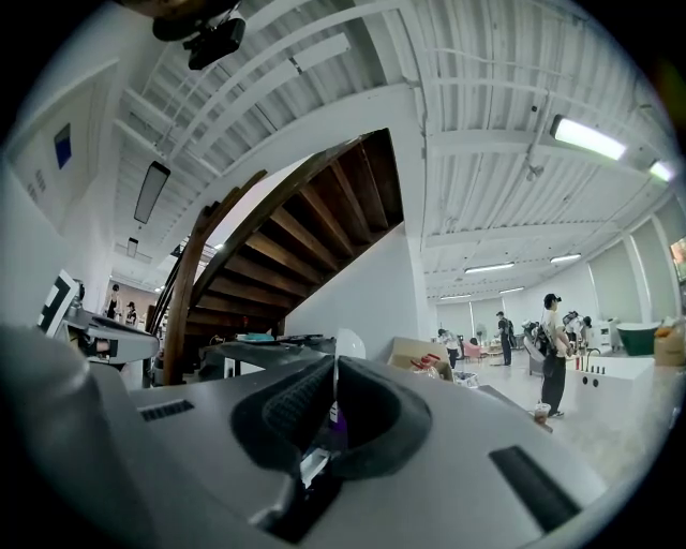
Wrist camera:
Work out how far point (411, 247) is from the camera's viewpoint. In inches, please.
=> I'd say 78 inches.
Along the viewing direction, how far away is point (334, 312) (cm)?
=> About 198 centimeters from the camera.
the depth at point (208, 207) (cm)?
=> The camera is 137 centimeters from point (208, 207).
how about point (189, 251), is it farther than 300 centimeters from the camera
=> no
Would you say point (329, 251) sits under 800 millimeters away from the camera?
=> no
